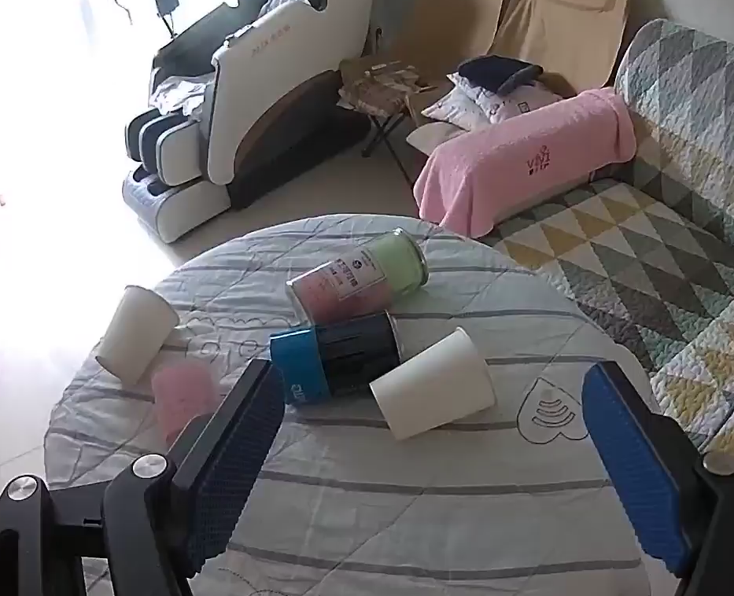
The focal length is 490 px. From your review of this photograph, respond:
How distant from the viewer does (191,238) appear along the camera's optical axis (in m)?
1.90

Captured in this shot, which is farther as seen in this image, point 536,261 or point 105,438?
point 536,261

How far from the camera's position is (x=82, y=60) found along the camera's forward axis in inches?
86.65

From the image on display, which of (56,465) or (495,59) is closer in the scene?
(56,465)

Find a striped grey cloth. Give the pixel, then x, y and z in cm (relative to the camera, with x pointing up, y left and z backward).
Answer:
(425, 555), at (-19.0, -3.7, -31.9)

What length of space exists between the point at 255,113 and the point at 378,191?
23.45 inches

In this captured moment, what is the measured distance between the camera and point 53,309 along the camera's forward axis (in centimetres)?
170.9

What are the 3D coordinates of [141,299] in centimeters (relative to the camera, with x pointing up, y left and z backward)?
(-0.6, 23.4, -46.4)

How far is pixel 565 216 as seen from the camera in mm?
1084

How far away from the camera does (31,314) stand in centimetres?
170.0

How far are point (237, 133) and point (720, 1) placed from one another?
1701 millimetres

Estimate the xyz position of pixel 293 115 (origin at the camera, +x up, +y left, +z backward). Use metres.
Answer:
(0.746, 0.319, -1.906)

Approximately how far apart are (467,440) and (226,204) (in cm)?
177.4

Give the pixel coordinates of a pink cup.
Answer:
(182, 398)

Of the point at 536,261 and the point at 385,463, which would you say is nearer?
the point at 385,463

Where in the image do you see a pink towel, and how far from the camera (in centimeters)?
[519,162], 101.4 centimeters

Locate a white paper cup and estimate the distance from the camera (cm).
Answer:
(135, 325), 45.7 cm

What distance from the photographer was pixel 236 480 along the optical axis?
0.10 meters

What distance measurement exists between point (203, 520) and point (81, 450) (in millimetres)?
440

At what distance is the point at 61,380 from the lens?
1.44m

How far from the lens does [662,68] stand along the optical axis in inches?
39.01
